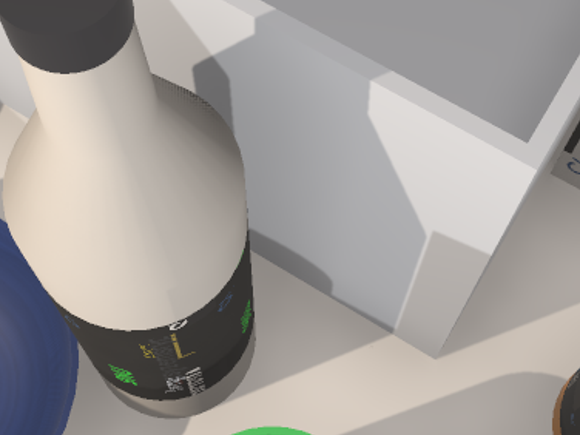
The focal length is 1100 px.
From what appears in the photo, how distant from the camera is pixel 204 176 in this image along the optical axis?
1.053 ft

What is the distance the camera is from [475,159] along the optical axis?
32.6cm

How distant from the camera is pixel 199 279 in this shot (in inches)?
13.49

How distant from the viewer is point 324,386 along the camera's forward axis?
1.675 feet

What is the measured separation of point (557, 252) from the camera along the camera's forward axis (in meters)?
0.535

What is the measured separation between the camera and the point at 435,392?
1.674ft

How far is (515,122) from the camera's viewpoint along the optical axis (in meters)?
0.557
